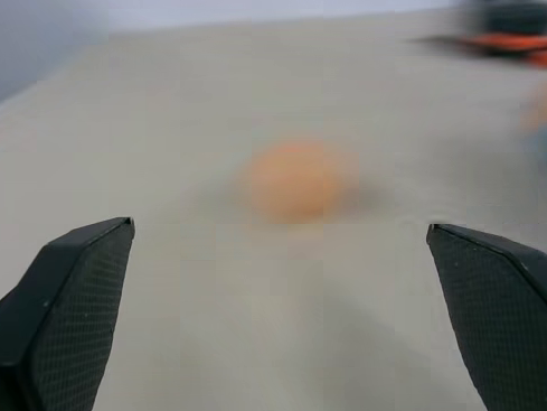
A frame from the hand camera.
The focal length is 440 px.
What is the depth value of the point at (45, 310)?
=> I'd say 6.0 cm.
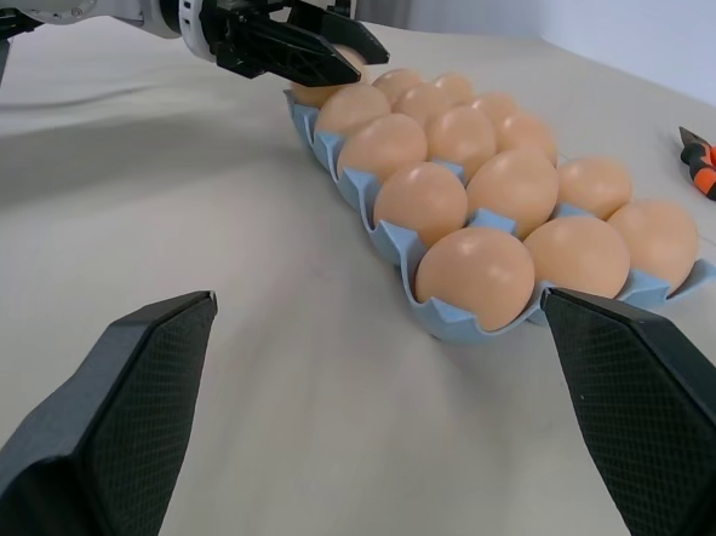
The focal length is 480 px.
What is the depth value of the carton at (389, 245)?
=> I'd say 19.9 cm.
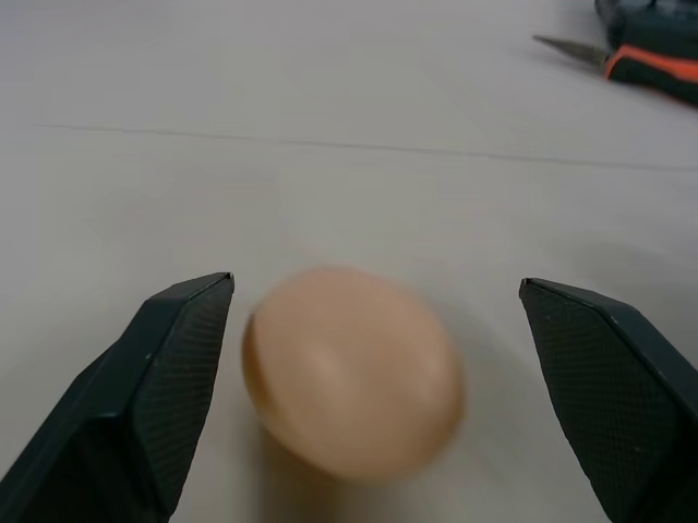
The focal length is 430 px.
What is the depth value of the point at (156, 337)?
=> I'd say 6.5 cm.
